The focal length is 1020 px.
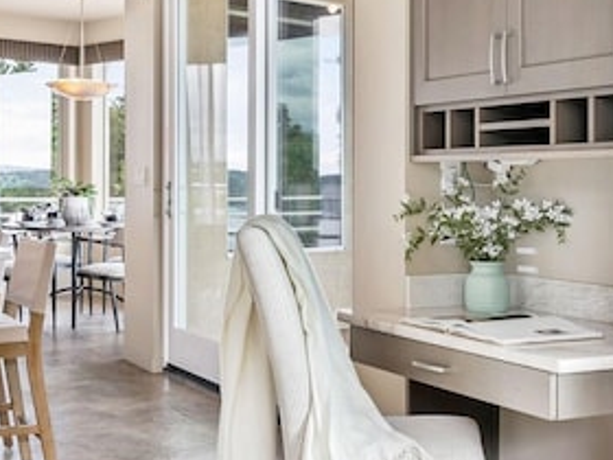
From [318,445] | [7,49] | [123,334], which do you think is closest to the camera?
[318,445]

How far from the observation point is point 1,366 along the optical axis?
417cm

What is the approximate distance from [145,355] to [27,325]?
2244 millimetres

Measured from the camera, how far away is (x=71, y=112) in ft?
32.8

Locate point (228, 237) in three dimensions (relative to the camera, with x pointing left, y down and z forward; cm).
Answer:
(41, 4, 536)

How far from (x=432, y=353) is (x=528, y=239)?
61cm

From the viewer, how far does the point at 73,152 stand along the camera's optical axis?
10.00 meters

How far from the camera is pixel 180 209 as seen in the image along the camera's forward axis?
5.75 metres

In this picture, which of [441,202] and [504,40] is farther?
[441,202]

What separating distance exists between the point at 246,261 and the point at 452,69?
0.93 m

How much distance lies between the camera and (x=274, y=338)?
7.99ft

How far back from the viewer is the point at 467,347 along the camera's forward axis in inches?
101

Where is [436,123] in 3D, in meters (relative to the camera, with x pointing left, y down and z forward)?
(-0.40, -0.33, 3.15)

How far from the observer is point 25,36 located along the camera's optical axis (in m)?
9.15

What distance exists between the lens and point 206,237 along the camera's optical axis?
18.2 ft

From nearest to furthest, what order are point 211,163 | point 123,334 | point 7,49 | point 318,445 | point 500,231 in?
point 318,445
point 500,231
point 211,163
point 123,334
point 7,49

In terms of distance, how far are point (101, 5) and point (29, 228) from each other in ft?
6.72

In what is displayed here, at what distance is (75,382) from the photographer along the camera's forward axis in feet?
18.2

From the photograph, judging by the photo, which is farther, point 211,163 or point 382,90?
point 211,163

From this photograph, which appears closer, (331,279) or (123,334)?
(331,279)

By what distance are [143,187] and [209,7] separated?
118cm

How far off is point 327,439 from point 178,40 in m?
3.78

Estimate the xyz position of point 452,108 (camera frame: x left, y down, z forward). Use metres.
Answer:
(-0.43, -0.36, 3.00)
